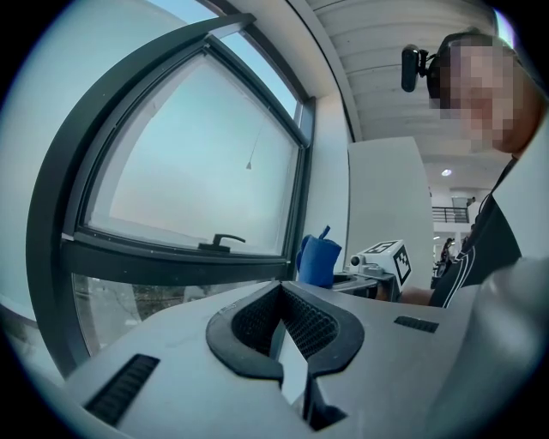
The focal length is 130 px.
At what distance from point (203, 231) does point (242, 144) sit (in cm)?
40.1

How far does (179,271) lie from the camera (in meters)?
0.292

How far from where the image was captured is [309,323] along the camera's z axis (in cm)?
7.0

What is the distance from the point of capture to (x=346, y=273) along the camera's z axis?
0.671 ft

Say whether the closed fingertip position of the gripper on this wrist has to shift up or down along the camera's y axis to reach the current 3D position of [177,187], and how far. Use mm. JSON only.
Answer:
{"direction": "up", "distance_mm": 146}

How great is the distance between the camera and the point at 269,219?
67.0 centimetres

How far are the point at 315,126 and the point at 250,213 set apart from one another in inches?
38.23

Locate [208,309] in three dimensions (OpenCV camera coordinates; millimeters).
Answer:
(-40, 53, 61)

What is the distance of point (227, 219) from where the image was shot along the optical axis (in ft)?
1.570

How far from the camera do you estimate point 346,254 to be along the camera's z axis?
61.6cm

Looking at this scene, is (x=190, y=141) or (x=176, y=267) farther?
(x=190, y=141)

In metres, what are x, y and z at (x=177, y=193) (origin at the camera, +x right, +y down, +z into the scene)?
(-0.301, -0.074, 0.335)

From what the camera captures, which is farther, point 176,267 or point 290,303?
point 176,267

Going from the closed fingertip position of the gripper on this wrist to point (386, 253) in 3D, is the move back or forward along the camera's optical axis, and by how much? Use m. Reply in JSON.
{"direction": "forward", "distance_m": 0.046}

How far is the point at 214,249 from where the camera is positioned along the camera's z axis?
15.74 inches

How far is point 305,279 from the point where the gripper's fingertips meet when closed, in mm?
43

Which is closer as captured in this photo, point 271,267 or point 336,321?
point 336,321

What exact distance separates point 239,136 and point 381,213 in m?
0.781

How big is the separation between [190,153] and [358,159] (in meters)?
0.888

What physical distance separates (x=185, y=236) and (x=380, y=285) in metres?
0.481

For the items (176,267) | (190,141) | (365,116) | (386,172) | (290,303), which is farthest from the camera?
(365,116)

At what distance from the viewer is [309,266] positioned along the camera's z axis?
14.3 cm

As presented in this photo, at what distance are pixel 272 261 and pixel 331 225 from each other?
1.257ft

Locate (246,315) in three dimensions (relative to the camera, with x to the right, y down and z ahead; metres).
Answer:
(-0.018, 0.058, 0.066)

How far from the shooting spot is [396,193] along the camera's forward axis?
534 mm

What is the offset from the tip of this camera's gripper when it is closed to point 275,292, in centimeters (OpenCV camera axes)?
(-0.9, 0.7, -1.4)

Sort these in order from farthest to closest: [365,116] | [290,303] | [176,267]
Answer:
[365,116] → [176,267] → [290,303]
